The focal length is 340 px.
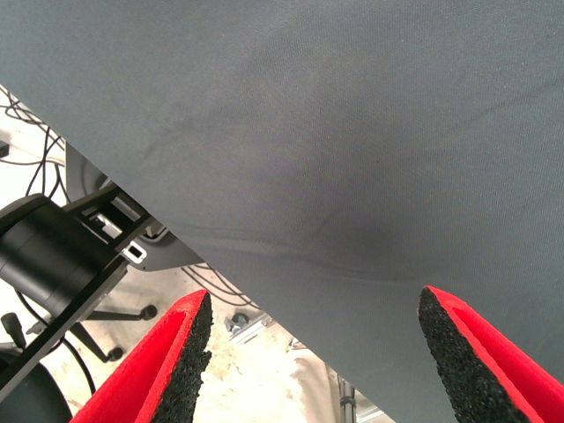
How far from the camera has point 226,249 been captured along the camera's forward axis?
25.0 centimetres

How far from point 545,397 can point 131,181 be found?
0.782 feet

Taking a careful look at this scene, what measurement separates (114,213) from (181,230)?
2.059ft

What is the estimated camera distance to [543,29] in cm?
16.9

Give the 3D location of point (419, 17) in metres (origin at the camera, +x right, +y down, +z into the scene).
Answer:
(0.070, -0.103, 0.173)

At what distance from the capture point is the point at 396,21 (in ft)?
0.574

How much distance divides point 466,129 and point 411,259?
3.60 inches

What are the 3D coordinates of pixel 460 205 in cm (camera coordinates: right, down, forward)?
(11.3, -0.8, 21.5)

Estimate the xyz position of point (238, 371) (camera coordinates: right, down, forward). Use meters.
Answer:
(-0.223, 0.757, 1.666)

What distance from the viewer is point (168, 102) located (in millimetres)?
207

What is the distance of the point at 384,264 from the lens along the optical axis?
0.240 meters

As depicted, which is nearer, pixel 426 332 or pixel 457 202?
pixel 426 332

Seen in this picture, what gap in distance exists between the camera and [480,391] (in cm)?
6.9

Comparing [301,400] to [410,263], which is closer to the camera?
[410,263]

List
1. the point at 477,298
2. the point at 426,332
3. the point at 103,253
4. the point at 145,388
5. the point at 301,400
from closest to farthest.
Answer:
the point at 145,388, the point at 426,332, the point at 477,298, the point at 103,253, the point at 301,400

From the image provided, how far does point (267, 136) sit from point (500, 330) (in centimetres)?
22.4

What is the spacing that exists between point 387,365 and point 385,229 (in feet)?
0.422

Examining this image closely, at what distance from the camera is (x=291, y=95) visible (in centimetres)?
19.7

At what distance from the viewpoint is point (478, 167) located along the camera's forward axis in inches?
8.00

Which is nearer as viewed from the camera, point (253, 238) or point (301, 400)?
point (253, 238)

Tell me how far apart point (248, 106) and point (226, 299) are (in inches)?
53.13

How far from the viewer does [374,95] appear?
7.57 inches

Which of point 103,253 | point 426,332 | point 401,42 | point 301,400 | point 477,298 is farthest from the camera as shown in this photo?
point 301,400
